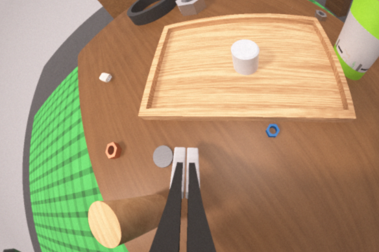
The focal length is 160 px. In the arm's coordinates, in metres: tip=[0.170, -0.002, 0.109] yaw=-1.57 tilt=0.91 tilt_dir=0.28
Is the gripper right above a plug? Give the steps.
Plug: at (106, 77)
Where the gripper would land if lowered straight down: (191, 153)
Gap right in the picture ≈ -0.129 m
Gap up in the picture ≈ 0.104 m
Picture right, in the arm's axes = (cos(yaw), sin(yaw)) = (cos(-1.57), sin(-1.57)) = (0.001, -1.000)
Picture up, in the arm's axes = (-sin(yaw), cos(yaw)) = (1.000, 0.001)
Move = gap right · picture right + gap up · picture up = -0.129 · (0.001, -1.000) + 0.104 · (1.000, 0.001) = (0.104, 0.129) m
Goal = tip + move = (0.170, -0.002) + (0.104, 0.129) = (0.274, 0.127) m
Distance to move = √(0.104² + 0.129²) = 0.166 m
Lined up (within 0.02 m)? 0.166 ≥ 0.02, so no
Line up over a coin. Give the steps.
Coin: at (163, 156)
Where the gripper would land if lowered straight down: (191, 153)
Gap right in the picture ≈ -0.025 m
Gap up in the picture ≈ -0.003 m
Picture right, in the arm's axes = (cos(yaw), sin(yaw)) = (cos(-1.57), sin(-1.57)) = (0.001, -1.000)
Picture up, in the arm's axes = (-sin(yaw), cos(yaw)) = (1.000, 0.001)
Move = gap right · picture right + gap up · picture up = -0.025 · (0.001, -1.000) + (-0.003) · (1.000, 0.001) = (-0.003, 0.025) m
Goal = tip + move = (0.170, -0.002) + (-0.003, 0.025) = (0.167, 0.023) m
Distance to move = √((-0.003)² + 0.025²) = 0.025 m
Lined up to begin with (within 0.02 m)? 0.025 ≥ 0.02, so no
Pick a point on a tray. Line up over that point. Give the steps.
Tray: at (275, 82)
Where the gripper would land if lowered straight down: (191, 153)
Gap right in the picture ≈ 0.079 m
Gap up in the picture ≈ 0.058 m
Picture right, in the arm's axes = (cos(yaw), sin(yaw)) = (cos(-1.57), sin(-1.57)) = (0.001, -1.000)
Picture up, in the arm's axes = (-sin(yaw), cos(yaw)) = (1.000, 0.001)
Move = gap right · picture right + gap up · picture up = 0.079 · (0.001, -1.000) + 0.058 · (1.000, 0.001) = (0.058, -0.079) m
Goal = tip + move = (0.170, -0.002) + (0.058, -0.079) = (0.228, -0.081) m
Distance to move = √(0.058² + (-0.079)²) = 0.098 m
Lined up to begin with (within 0.02 m)? 0.098 ≥ 0.02, so no
